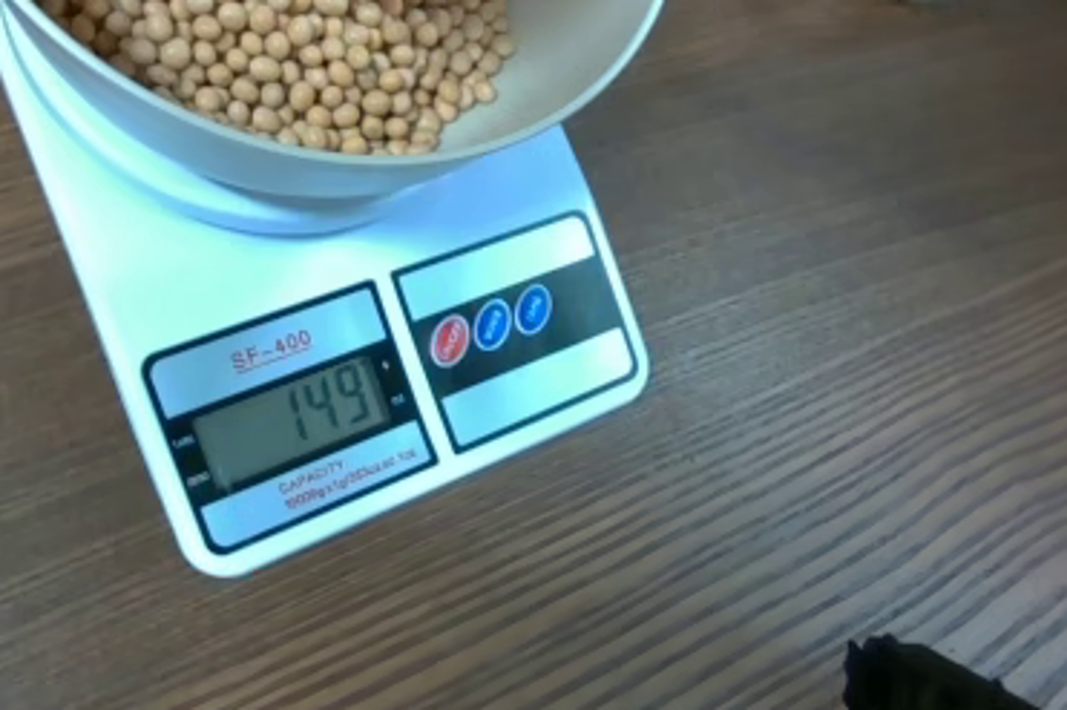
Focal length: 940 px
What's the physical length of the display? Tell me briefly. Estimated 5 cm.
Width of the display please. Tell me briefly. My estimate is 2 cm.
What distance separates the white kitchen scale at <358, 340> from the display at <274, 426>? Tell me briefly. About 3 cm, straight-line.
